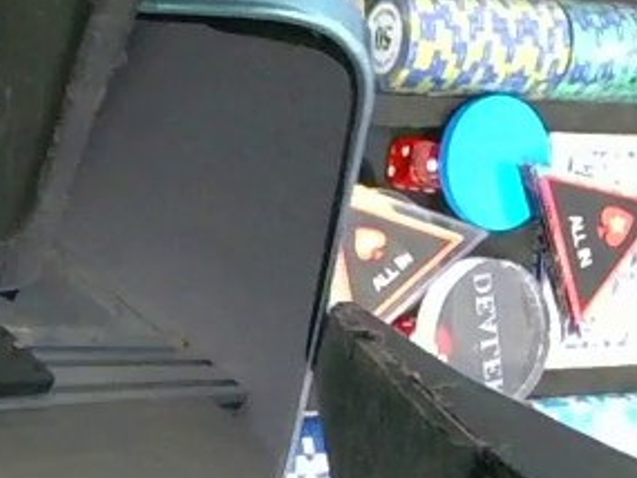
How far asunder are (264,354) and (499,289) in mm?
243

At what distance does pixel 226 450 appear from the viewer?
167mm

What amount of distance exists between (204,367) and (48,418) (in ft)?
0.10

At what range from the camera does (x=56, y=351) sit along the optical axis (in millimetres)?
143

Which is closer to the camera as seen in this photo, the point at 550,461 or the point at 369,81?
the point at 550,461

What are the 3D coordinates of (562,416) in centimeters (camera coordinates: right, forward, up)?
(9.0, 40.0, -6.8)

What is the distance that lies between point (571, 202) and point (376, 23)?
3.93 inches

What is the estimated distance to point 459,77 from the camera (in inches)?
14.36

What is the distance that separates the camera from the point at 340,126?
11.3cm

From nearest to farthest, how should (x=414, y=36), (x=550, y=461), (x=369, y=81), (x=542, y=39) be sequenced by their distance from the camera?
(x=550, y=461) < (x=369, y=81) < (x=414, y=36) < (x=542, y=39)

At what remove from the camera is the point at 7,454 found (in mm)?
162

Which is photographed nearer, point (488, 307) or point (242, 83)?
point (242, 83)

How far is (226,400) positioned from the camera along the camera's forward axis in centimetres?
15.6

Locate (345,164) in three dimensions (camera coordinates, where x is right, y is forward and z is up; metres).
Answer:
(0.003, 0.118, 0.009)

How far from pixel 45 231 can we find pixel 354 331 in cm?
4.2

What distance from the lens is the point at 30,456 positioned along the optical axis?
0.16 m

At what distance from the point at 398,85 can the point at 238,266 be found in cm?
24.0

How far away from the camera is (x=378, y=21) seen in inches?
14.11

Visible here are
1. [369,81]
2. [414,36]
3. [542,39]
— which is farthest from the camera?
[542,39]

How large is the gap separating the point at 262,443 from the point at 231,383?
18 millimetres

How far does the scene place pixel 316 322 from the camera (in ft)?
0.47

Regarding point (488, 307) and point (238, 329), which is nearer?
point (238, 329)

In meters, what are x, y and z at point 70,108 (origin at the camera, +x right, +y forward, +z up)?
(-0.025, 0.093, 0.013)
